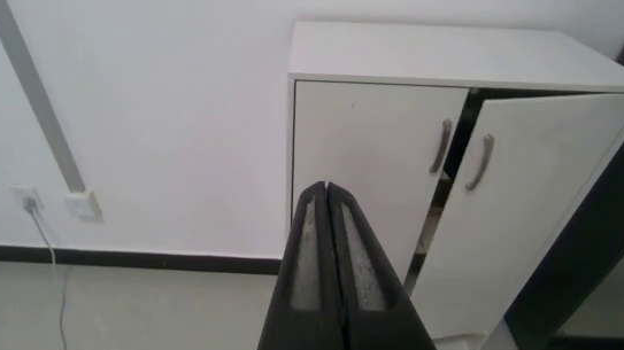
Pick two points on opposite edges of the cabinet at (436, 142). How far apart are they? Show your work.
Actual span ≈ 53.4 cm
Opposite edges: (293, 44), (561, 228)
Span in pixels = sqrt((561 - 293)^2 + (228 - 44)^2) = 325 px
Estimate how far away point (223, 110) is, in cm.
79.5
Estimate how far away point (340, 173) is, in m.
0.572
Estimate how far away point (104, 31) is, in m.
0.699
